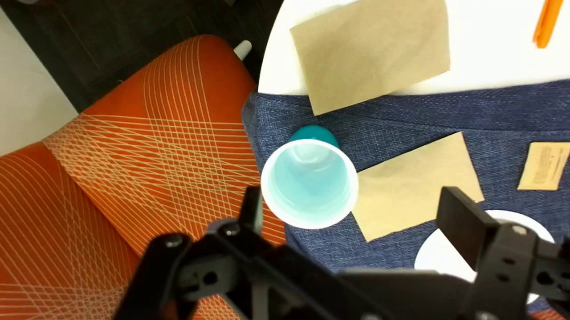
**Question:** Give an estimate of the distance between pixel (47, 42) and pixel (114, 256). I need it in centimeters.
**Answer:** 86cm

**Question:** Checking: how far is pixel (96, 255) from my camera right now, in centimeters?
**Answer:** 79cm

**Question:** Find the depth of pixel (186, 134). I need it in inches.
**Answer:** 29in

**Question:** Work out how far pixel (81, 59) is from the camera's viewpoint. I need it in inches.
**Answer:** 47in

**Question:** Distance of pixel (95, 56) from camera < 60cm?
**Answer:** no

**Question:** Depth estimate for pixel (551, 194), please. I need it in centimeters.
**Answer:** 42cm

